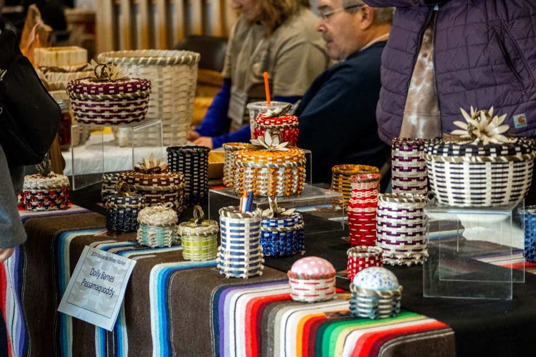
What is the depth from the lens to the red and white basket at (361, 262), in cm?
422.0
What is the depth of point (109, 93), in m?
5.142
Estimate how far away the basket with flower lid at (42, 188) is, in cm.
493.8
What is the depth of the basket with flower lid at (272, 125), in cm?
468.8
